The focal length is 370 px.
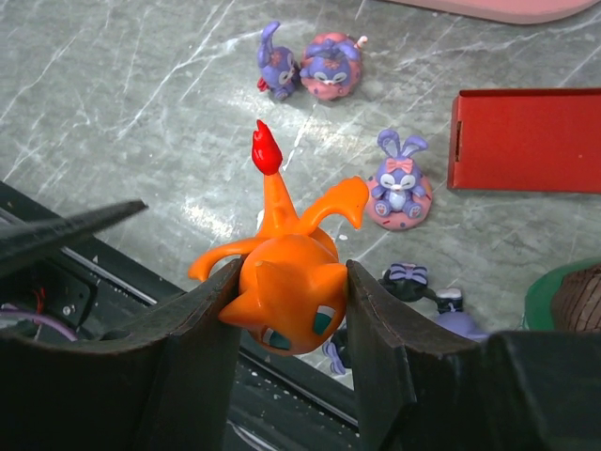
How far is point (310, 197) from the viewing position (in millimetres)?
374

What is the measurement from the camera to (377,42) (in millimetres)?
355

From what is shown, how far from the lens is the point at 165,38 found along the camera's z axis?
405mm

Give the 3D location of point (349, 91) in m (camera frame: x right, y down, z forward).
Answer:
(0.040, -0.126, 0.352)

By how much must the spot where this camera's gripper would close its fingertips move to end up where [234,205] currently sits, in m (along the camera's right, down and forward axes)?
(-0.073, -0.038, 0.243)

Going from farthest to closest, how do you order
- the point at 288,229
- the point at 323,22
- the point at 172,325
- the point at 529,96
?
the point at 323,22, the point at 529,96, the point at 288,229, the point at 172,325

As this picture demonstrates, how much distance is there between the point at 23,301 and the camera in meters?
0.43

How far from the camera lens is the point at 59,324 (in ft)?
1.43

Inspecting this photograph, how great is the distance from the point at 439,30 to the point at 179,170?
11.75 inches

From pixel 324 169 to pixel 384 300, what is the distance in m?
0.28

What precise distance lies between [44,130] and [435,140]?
1.489ft

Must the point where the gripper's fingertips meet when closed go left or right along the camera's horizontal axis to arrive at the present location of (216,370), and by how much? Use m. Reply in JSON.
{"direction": "left", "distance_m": 0.020}

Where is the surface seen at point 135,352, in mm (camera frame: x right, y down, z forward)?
(-27, 20, 57)

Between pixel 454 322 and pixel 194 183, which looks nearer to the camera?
pixel 454 322

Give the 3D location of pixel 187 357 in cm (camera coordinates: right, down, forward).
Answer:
(-2.6, 2.9, 8.0)

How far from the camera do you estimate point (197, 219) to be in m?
0.40

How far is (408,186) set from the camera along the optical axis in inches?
12.38

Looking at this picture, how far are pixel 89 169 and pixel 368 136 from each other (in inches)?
12.83

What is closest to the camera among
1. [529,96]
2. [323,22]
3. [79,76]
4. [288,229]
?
[288,229]

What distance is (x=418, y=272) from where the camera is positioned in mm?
300

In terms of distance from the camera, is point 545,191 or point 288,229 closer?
point 288,229

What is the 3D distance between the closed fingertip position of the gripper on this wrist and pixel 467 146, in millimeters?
235

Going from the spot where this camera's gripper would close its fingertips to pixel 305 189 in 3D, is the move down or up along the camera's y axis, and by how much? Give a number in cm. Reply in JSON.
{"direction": "up", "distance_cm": 5.3}

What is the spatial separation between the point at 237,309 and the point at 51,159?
45.5 cm

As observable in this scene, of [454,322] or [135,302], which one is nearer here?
[454,322]

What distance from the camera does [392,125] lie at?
1.163 feet

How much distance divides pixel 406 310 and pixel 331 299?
39mm
